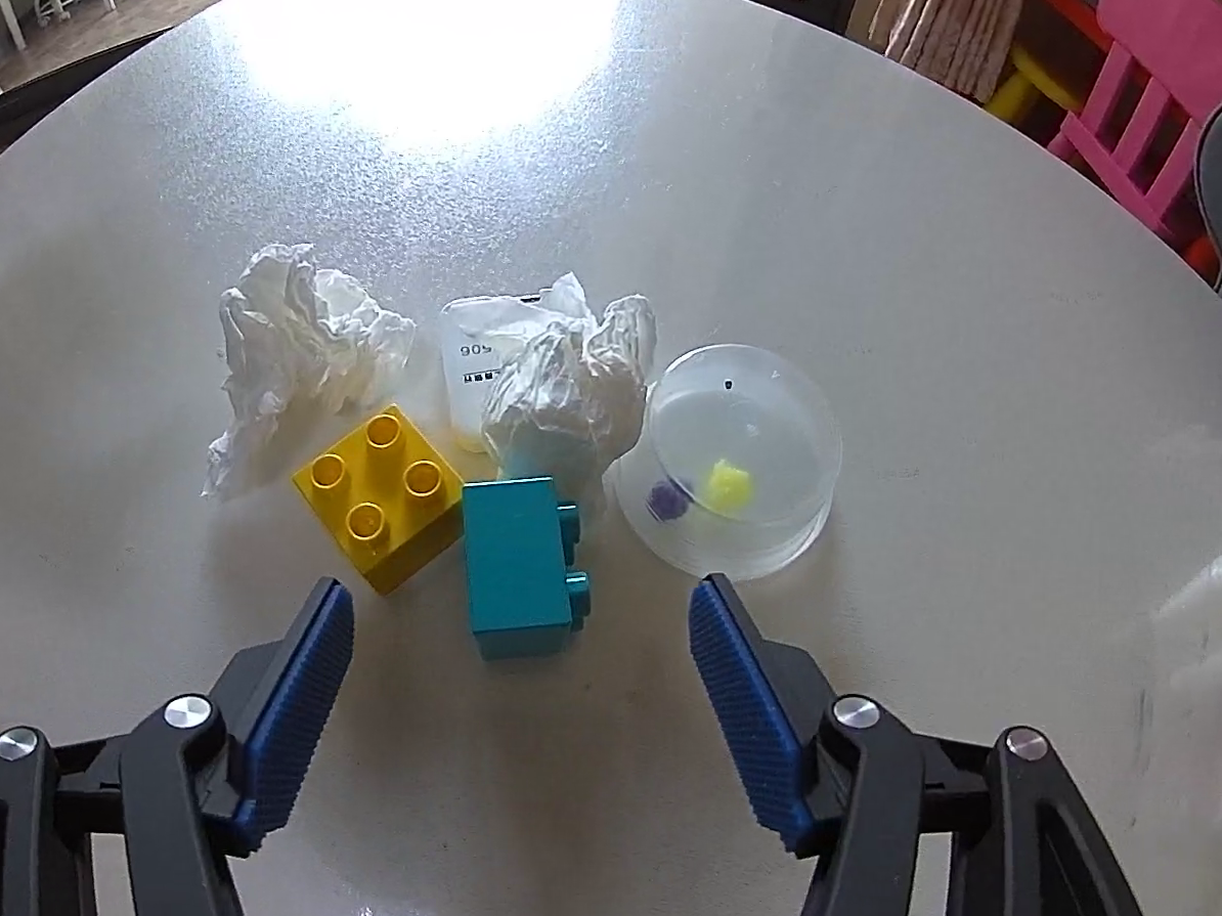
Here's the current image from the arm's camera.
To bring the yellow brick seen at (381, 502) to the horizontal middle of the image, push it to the right.
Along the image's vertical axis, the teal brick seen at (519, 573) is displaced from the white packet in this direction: down.
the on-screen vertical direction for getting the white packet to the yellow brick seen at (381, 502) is down
